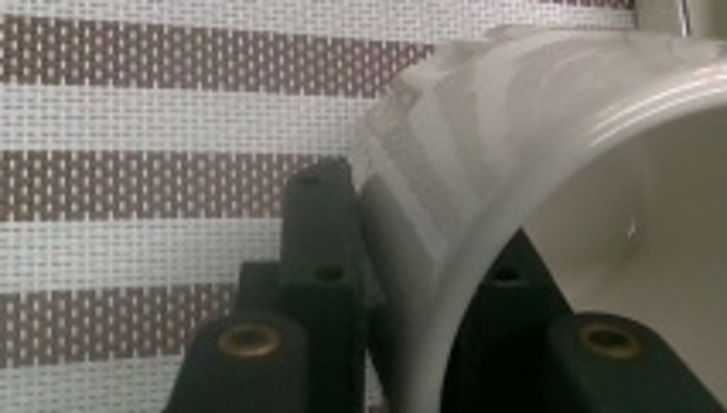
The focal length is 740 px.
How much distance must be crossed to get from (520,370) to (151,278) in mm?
67

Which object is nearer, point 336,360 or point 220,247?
point 336,360

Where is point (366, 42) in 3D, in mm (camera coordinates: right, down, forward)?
(0, -31, 142)

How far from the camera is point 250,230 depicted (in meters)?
0.129

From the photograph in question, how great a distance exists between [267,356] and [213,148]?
0.214 feet

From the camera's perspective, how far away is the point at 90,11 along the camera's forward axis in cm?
12.2

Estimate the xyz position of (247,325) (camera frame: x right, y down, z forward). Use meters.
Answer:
(-0.012, 0.012, 0.073)

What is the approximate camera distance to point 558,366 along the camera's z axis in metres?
0.072

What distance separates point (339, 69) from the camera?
0.455 feet

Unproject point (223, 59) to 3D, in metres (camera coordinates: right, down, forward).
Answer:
(-0.025, -0.026, 0.130)

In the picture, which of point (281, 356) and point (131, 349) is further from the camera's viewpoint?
point (131, 349)

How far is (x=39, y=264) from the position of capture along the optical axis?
11.5cm

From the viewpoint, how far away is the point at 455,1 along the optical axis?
151 mm

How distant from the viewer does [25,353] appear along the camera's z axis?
0.113 metres

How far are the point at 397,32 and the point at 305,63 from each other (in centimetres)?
2.1

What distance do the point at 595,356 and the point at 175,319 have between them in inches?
2.89

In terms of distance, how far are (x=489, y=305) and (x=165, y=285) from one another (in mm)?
64

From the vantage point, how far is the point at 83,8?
12.1 centimetres

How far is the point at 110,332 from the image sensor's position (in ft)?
0.388

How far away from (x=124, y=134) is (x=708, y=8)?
121 millimetres

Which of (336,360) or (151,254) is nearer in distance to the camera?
(336,360)
